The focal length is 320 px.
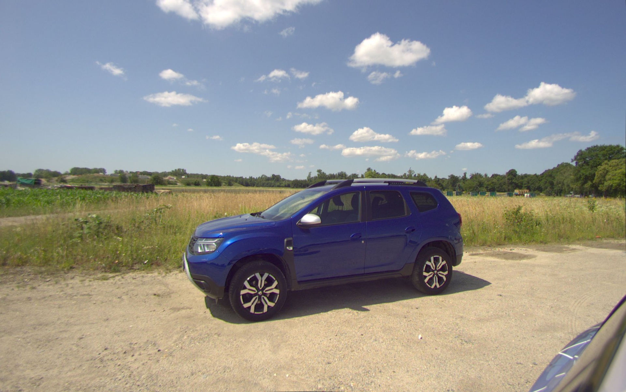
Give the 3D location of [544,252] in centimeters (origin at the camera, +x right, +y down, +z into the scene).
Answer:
(615, 151, 846)

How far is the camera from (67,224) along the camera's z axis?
7.57 meters

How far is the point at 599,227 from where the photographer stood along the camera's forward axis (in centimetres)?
1177

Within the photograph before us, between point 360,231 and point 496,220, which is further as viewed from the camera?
point 496,220

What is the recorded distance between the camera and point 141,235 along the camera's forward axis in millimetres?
7166

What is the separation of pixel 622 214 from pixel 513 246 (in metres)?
7.25

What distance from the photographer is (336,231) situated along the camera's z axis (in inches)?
166

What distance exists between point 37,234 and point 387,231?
23.4ft

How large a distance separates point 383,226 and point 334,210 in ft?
4.75

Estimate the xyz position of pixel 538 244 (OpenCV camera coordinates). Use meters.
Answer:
(6.74, 1.48, 9.50)

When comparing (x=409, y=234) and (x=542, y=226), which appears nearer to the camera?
(x=409, y=234)

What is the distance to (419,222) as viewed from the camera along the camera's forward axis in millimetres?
4734

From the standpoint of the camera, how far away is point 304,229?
13.6ft

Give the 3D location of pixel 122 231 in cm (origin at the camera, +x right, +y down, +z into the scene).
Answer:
(-439, 89, 764)

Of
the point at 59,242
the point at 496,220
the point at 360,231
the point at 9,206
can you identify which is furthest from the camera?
the point at 9,206

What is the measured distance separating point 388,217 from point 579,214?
12.7 m

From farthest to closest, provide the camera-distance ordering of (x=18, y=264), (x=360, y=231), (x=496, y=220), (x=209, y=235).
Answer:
(x=496, y=220), (x=18, y=264), (x=360, y=231), (x=209, y=235)

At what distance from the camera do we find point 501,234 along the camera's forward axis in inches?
398

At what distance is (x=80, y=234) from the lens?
285 inches

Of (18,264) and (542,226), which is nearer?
(18,264)

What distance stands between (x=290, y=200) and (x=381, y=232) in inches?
55.5

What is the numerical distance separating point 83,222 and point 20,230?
1.12m

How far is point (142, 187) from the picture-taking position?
53751 mm
